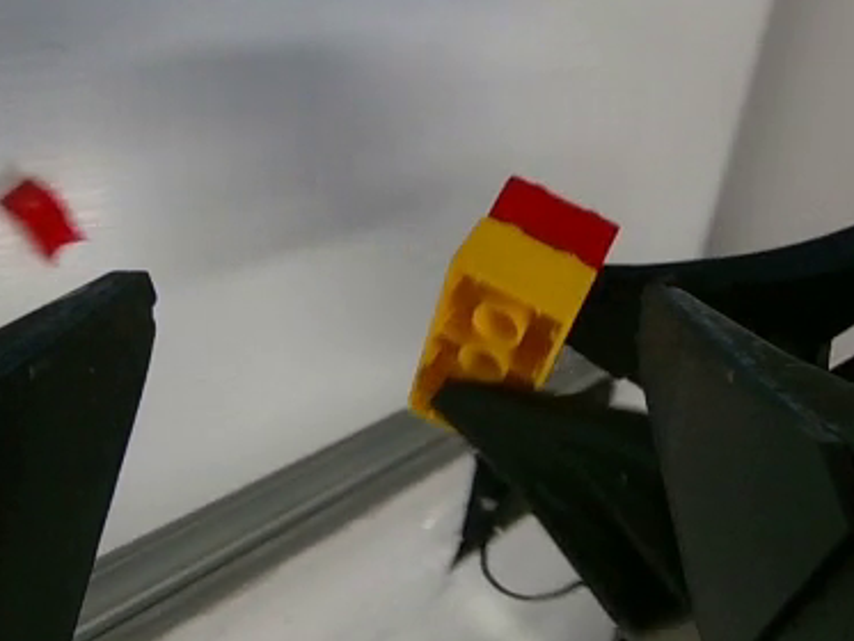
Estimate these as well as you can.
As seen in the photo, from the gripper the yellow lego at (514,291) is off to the right.
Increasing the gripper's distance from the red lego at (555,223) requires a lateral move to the left.
